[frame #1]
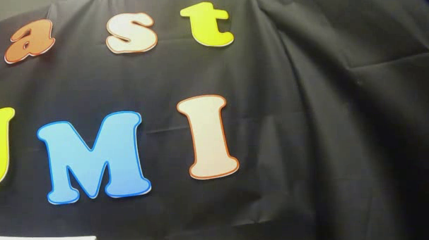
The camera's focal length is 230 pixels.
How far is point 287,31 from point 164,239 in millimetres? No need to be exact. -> 1007 mm
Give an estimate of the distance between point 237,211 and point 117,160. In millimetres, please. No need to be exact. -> 447 mm
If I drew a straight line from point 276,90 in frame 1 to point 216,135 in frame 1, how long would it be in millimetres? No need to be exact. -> 314 mm
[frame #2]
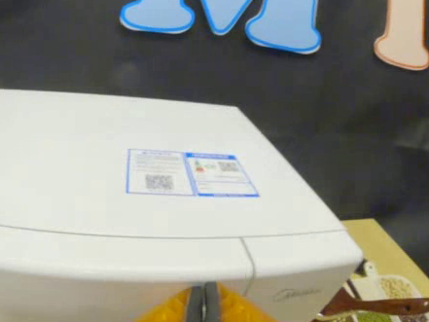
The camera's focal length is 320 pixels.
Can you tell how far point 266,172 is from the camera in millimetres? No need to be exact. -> 236 mm
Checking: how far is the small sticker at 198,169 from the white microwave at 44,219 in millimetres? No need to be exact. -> 114 mm
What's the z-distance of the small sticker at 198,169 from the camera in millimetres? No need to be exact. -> 222 mm
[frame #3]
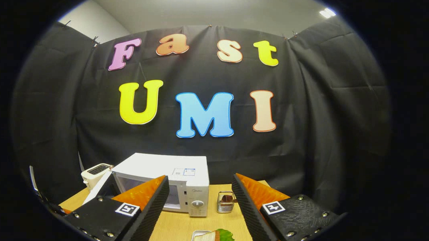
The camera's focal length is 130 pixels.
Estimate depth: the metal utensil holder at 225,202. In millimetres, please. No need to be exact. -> 453 mm
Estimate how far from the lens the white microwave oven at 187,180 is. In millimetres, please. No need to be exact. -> 401 mm
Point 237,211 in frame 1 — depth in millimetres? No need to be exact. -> 707 mm
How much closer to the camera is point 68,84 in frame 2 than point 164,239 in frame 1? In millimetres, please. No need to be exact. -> 185 mm
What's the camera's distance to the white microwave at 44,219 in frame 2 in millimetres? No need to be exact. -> 142 mm
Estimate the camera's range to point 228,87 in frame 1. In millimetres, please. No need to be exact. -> 823 mm
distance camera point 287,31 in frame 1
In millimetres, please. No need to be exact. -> 848 mm
